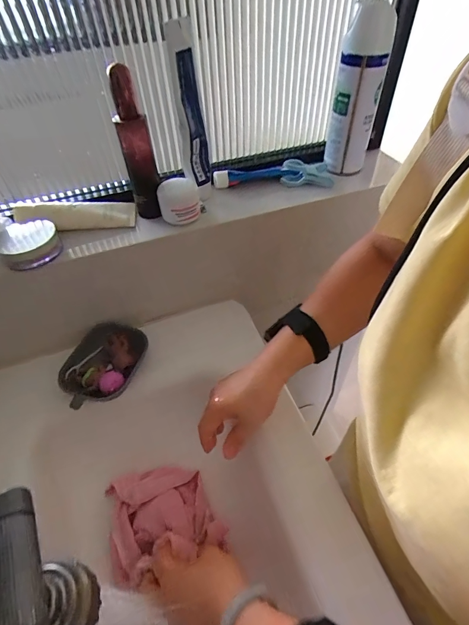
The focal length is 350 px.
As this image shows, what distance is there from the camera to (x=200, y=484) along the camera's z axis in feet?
1.582

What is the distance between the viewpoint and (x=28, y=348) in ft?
1.731

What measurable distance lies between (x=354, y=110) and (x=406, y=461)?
475 millimetres

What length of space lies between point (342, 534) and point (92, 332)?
42.7cm

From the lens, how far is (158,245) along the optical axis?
48.5 centimetres

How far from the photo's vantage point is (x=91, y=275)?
48.1 centimetres

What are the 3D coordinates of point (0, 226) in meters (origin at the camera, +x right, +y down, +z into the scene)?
(-0.312, -0.115, 0.461)

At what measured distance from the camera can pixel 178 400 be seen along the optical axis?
1.867 ft

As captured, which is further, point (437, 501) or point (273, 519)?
point (273, 519)

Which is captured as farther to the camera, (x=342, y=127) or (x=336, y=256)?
(x=336, y=256)

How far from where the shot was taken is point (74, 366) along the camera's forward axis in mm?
497

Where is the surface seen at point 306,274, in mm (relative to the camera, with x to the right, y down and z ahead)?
(130, -69, 626)

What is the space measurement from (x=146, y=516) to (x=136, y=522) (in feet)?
0.044

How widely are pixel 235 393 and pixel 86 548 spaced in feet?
1.183

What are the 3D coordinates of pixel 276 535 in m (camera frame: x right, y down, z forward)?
(0.051, 0.272, 0.420)

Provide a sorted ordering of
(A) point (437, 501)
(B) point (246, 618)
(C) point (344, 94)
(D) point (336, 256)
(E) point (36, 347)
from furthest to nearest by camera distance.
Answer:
(D) point (336, 256)
(E) point (36, 347)
(C) point (344, 94)
(B) point (246, 618)
(A) point (437, 501)

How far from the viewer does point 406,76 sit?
0.543 meters

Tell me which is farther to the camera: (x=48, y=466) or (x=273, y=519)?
(x=48, y=466)

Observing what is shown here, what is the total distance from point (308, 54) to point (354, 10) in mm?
77

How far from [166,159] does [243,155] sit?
13.0cm

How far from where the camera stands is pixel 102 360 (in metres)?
0.522

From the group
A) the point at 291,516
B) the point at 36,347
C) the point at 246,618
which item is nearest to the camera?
the point at 246,618

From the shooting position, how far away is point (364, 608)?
35.8cm
